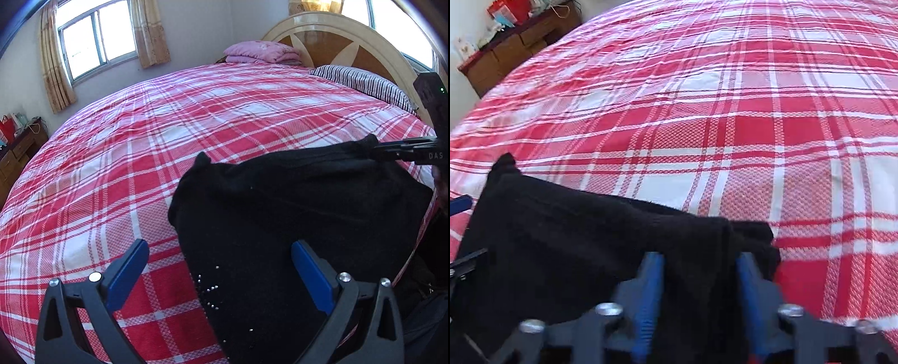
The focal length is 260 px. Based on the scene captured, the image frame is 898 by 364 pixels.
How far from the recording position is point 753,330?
6.8 centimetres

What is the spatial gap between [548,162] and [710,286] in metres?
0.248

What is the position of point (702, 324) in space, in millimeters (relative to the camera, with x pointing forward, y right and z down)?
(96, 11, 59)

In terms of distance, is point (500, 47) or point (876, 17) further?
point (500, 47)

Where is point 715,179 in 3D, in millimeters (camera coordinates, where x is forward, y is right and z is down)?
(181, 29, -2)

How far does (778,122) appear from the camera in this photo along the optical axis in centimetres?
19.9

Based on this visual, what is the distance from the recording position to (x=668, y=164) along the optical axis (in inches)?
8.26

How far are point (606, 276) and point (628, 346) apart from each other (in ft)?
0.222

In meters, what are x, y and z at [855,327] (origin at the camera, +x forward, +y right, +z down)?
(0.058, 0.056, 0.046)

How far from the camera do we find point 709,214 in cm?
16.6

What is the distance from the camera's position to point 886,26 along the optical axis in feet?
1.059

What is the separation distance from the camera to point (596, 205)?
0.493 feet

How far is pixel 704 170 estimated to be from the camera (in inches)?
7.57

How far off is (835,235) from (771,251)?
0.038 metres

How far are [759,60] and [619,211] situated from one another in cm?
27.1

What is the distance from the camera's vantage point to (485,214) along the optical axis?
19.4cm

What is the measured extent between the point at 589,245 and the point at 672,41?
0.427m

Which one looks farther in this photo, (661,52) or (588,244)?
(661,52)

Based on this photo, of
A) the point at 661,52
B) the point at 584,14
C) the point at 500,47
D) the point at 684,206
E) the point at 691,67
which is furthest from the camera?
the point at 584,14

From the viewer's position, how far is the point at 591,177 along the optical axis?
0.767ft

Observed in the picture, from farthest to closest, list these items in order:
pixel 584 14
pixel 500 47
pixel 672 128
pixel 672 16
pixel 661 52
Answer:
pixel 584 14, pixel 500 47, pixel 672 16, pixel 661 52, pixel 672 128

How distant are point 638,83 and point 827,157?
0.883 feet

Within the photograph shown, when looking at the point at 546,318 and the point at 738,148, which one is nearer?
the point at 546,318
